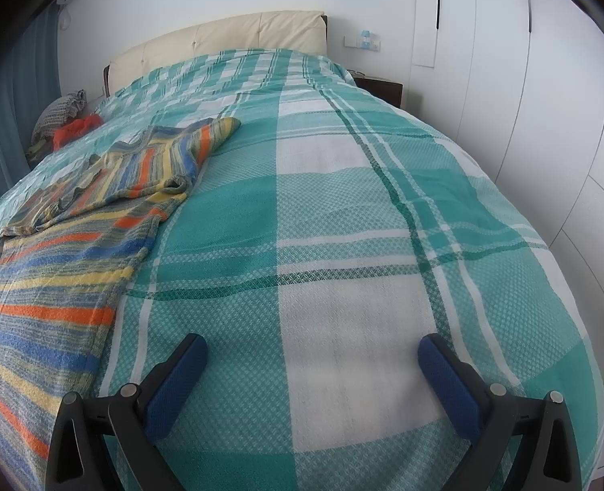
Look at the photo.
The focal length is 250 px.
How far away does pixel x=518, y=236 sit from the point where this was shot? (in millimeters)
134 millimetres.

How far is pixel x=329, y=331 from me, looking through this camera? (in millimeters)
97 millimetres.

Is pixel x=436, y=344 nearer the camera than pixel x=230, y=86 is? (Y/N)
Y.

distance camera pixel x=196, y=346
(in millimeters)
88 millimetres.

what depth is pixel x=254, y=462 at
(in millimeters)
61 millimetres.

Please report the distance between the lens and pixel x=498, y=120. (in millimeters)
689 millimetres.

